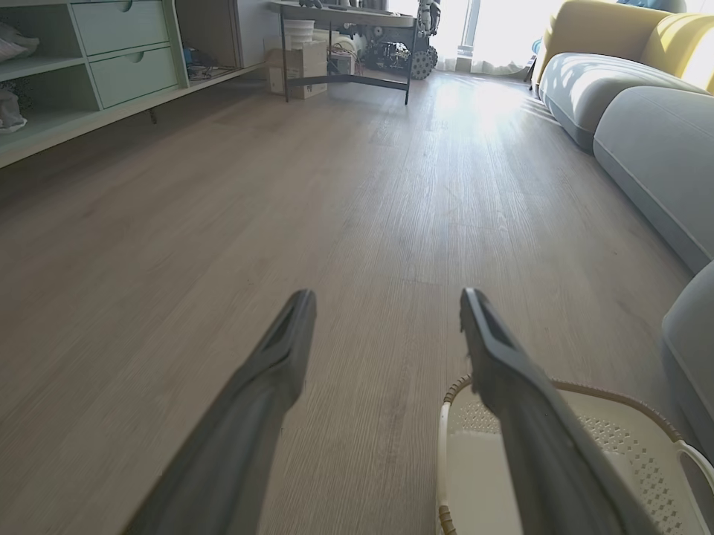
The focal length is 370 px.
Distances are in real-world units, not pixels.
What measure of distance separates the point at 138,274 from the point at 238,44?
1.522m

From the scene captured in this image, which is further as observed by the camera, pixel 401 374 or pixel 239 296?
pixel 239 296

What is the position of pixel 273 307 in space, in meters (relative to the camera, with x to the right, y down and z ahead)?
(-0.177, 0.084, 0.804)

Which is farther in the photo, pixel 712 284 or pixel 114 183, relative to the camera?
pixel 114 183

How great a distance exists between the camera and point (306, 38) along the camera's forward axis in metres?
2.138

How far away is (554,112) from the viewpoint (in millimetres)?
2073

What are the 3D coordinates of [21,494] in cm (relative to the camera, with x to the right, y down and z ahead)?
(-44.8, 30.5, 51.3)

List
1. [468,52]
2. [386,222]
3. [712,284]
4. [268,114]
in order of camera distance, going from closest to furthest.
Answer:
1. [712,284]
2. [386,222]
3. [268,114]
4. [468,52]

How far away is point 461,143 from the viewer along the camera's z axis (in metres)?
1.717

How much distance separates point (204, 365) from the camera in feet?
2.248

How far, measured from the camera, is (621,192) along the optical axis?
133.4 cm

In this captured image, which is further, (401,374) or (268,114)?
(268,114)

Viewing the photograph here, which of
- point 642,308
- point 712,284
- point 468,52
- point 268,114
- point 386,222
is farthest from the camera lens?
point 468,52

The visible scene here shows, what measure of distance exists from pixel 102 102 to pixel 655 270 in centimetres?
180.2

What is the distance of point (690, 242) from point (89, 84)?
72.80 inches

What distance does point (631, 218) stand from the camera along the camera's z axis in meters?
1.173

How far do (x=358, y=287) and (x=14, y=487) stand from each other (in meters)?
0.627

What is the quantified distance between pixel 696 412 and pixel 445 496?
0.456 meters

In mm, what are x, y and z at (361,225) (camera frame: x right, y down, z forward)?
(14, -125, 1083)

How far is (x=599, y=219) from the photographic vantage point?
115.4 cm

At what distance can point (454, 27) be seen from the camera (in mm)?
3291

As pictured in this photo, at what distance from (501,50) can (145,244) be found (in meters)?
3.618

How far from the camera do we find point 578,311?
796mm
